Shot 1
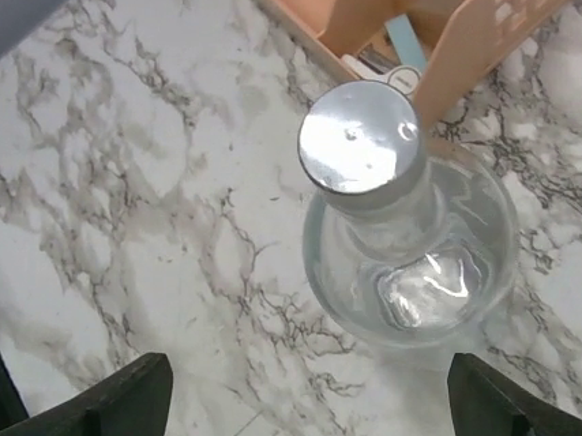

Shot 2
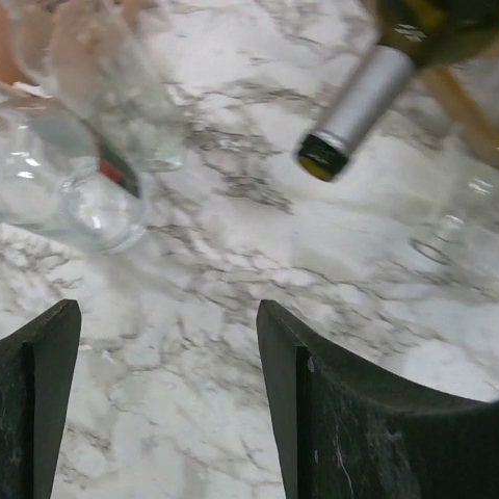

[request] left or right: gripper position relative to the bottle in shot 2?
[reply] right
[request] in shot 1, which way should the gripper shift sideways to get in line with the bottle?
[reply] right
